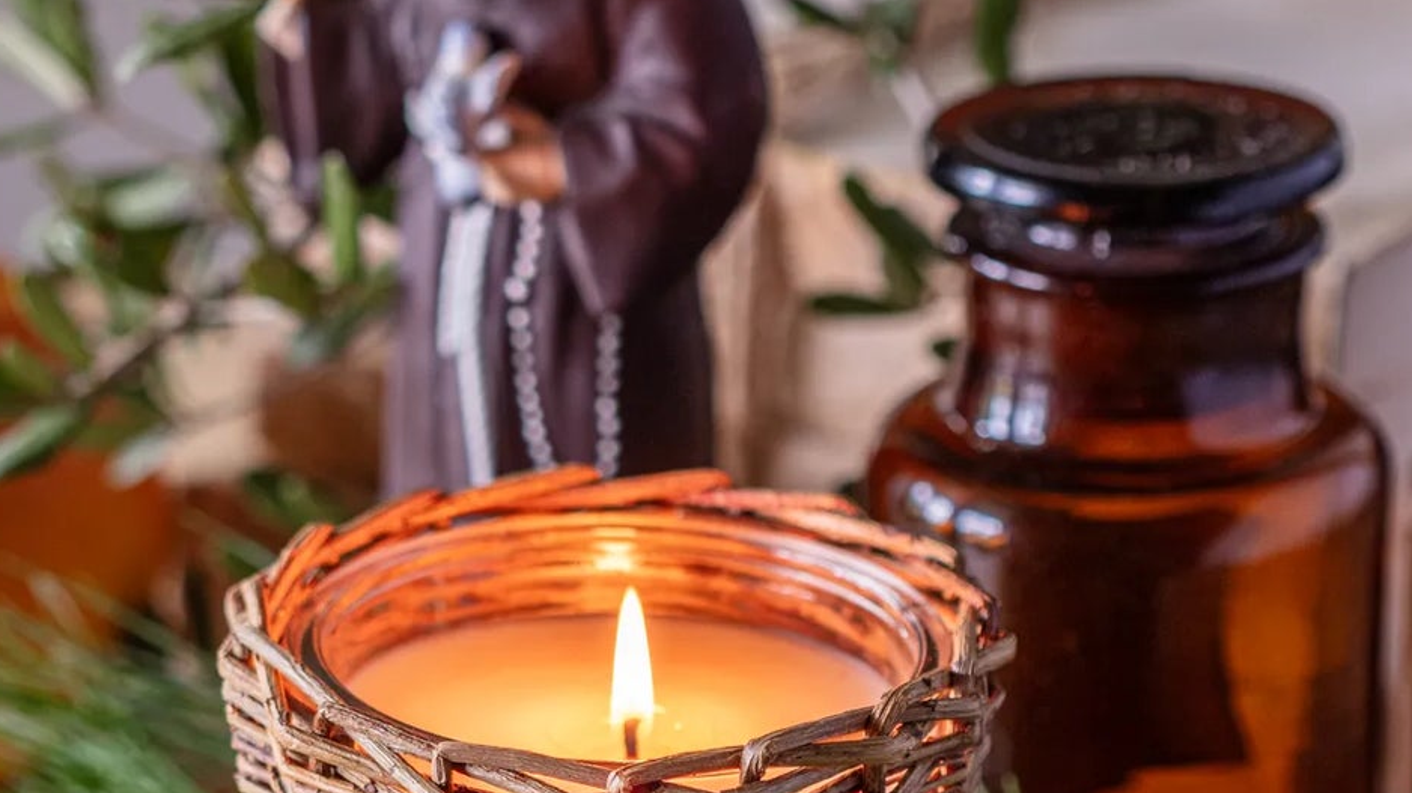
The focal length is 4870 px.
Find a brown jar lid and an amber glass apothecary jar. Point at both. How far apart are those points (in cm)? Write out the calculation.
Brown jar lid: at (1134, 152), depth ≈ 76.2 cm
Amber glass apothecary jar: at (1152, 495), depth ≈ 77.1 cm
Gap in the image plane ≈ 5.3 cm
Depth gap = 77.1 - 76.2 = 0.9 cm
Total distance = √(gap in the image plane² + depth gap²) = √(5.3² + 0.9²) = 5.4 cm
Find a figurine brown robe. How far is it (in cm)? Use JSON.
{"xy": [614, 107], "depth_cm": 77.8}
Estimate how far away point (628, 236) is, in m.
0.781
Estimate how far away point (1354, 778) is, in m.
0.805
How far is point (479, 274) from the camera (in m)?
0.804
